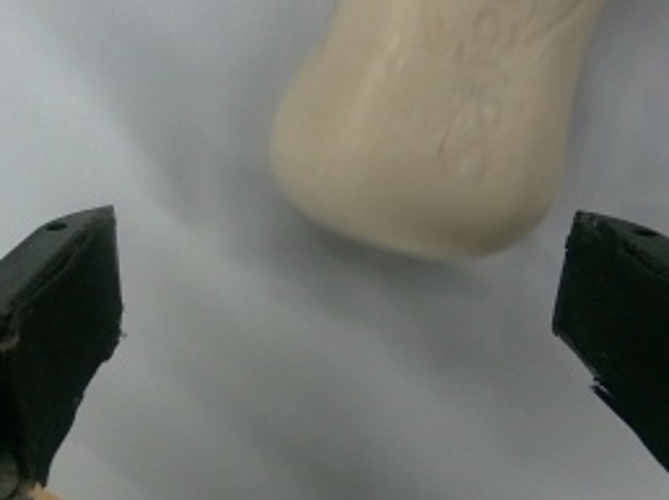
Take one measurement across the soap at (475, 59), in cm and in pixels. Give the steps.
True size ~ 4.1 cm
Edges: (337, 8), (573, 96)
Apparent size = sqrt((573 - 337)**2 + (96 - 8)**2) = 252 px
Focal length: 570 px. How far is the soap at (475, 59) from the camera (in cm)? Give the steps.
Distance from the camera = focal length * true size / apparent size = 570 * 4.1 / 252 = 9.3 cm
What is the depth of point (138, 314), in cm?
14.1
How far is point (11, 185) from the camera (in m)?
0.132
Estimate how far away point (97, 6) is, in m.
0.117
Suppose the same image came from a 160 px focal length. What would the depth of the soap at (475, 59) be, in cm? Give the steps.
Distance from the camera = focal length * true size / apparent size = 160 * 4.1 / 252 = 2.6 cm
